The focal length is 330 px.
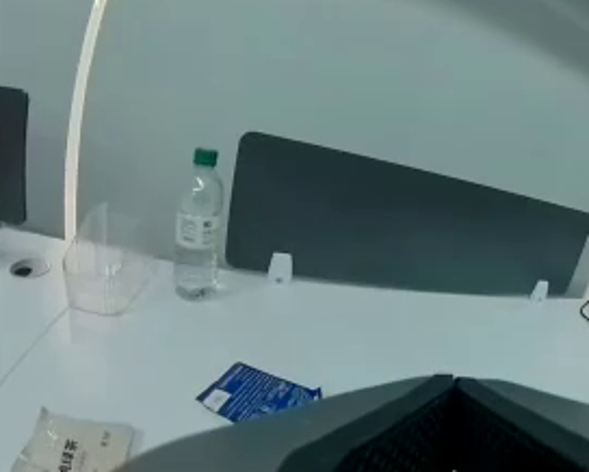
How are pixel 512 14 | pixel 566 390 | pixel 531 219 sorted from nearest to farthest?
pixel 566 390
pixel 531 219
pixel 512 14

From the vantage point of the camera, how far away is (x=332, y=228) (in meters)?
0.59

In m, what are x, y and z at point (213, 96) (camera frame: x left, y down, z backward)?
(0.211, -0.326, -0.814)

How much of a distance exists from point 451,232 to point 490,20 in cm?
63.2

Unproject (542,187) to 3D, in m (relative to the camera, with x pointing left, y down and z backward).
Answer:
(-0.748, -0.155, -0.806)

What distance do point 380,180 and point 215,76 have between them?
508mm

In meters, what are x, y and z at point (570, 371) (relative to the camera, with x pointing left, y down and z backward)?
(-0.424, 0.242, -0.385)

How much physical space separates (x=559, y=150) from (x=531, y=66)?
291 mm

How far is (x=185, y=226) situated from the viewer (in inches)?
19.61

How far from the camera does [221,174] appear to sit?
0.87m

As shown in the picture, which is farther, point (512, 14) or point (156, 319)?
point (512, 14)

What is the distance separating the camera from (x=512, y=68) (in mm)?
708

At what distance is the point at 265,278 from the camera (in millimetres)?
634

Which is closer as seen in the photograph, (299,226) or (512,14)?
(299,226)

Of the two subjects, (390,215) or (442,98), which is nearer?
(390,215)

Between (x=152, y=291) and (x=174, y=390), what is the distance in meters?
0.21

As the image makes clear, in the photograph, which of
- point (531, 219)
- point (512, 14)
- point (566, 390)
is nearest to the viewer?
point (566, 390)

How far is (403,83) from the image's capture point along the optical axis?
759 millimetres

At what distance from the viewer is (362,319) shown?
53.3 centimetres

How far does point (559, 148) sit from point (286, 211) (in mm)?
861

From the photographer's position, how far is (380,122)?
0.80m

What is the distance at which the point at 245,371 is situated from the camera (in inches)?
15.74

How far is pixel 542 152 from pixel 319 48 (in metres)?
0.72
